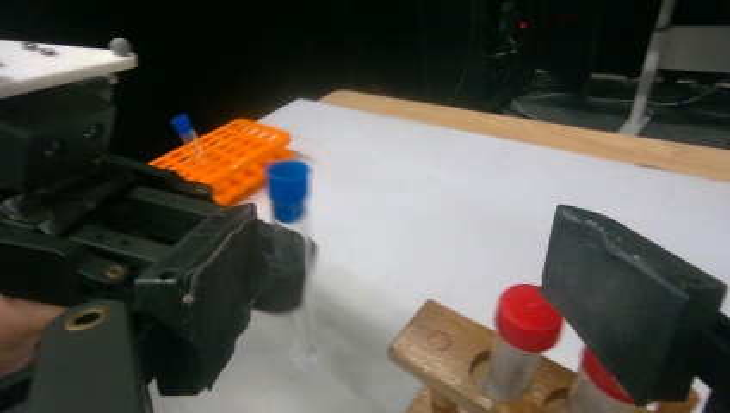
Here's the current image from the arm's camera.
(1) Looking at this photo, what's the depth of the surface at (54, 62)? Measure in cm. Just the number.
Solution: 14
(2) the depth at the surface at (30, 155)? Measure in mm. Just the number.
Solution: 140
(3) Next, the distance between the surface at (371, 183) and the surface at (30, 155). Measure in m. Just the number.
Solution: 0.32
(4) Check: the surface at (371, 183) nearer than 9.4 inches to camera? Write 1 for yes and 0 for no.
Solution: 0
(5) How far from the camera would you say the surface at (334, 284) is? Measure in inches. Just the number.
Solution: 13
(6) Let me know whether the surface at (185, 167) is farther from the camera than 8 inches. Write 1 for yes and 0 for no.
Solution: 1
